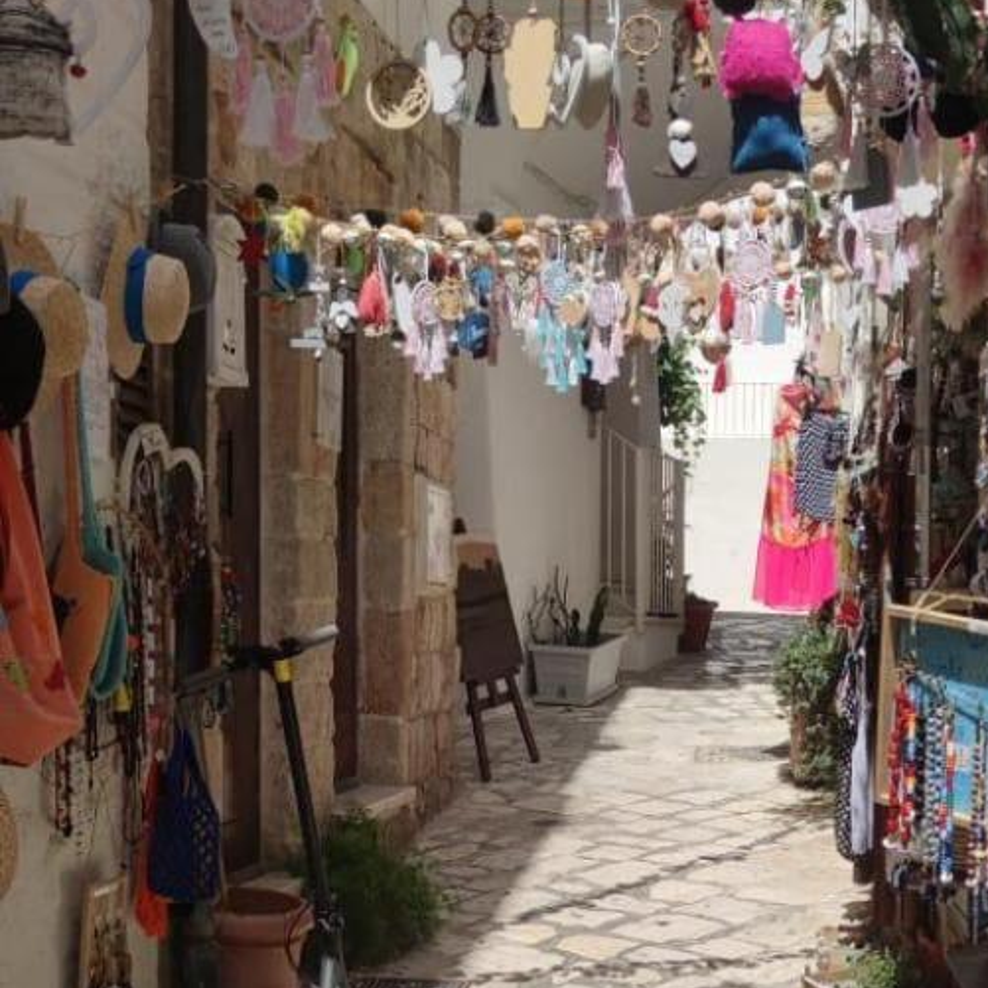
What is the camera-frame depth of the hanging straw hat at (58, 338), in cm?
395.3
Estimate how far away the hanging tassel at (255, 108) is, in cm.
464.5
